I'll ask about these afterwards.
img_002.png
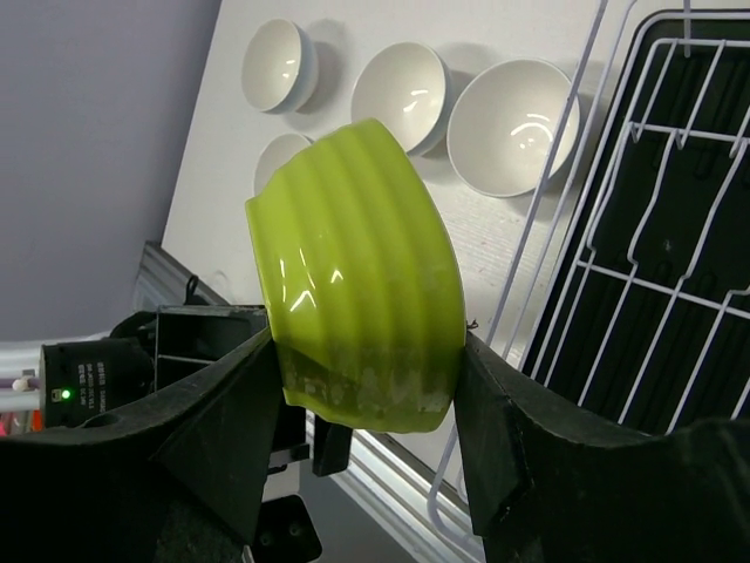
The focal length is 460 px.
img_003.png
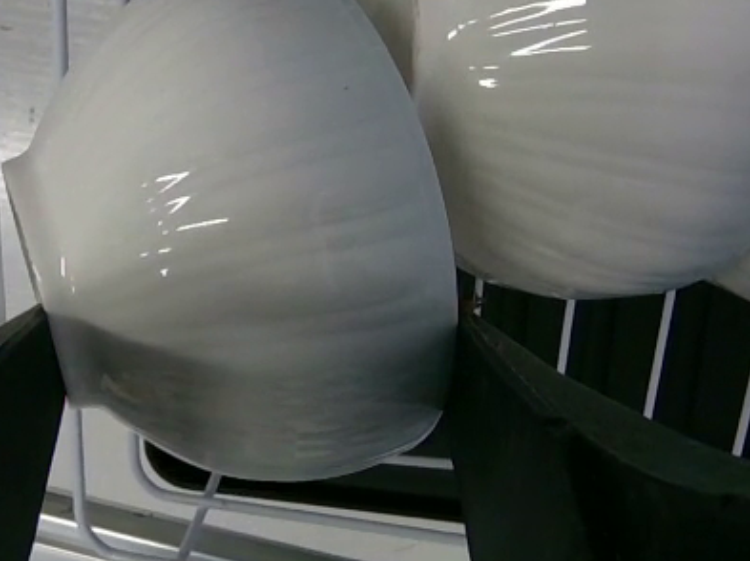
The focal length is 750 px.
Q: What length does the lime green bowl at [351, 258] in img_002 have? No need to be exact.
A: about 95 millimetres
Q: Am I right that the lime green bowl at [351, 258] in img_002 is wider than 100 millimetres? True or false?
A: false
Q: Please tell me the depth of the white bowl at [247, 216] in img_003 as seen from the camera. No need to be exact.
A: about 122 millimetres
